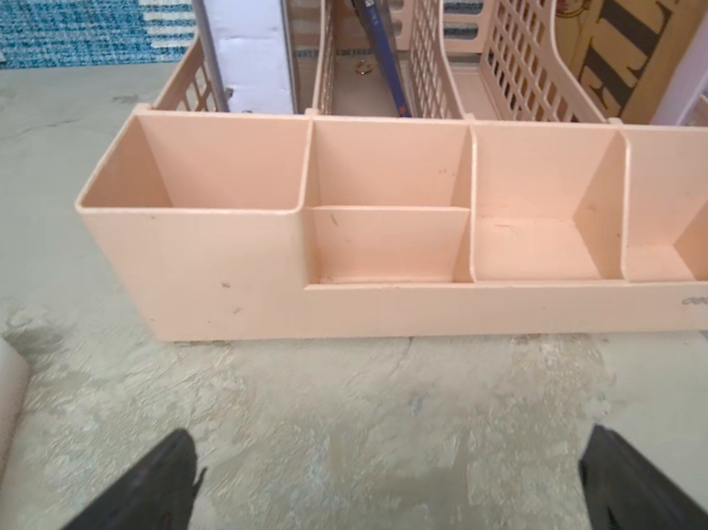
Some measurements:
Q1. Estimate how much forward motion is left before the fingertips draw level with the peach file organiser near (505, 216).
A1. 173 mm.

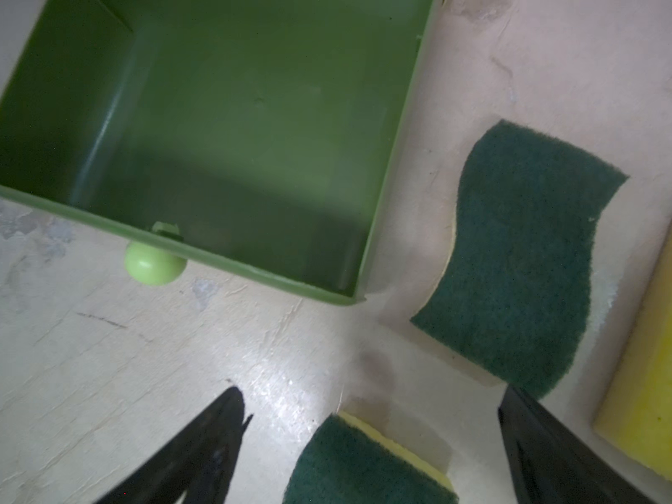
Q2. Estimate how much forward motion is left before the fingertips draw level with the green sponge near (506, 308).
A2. 43 mm.

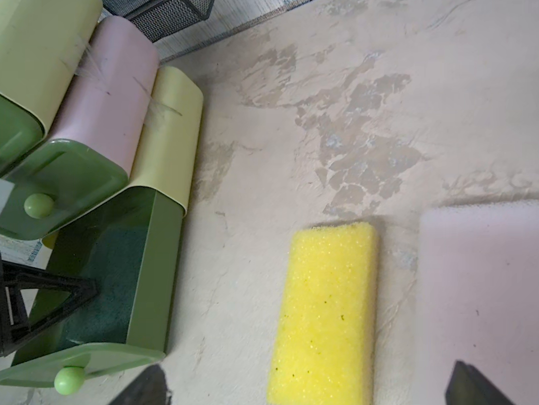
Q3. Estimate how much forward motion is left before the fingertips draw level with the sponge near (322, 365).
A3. 87 mm.

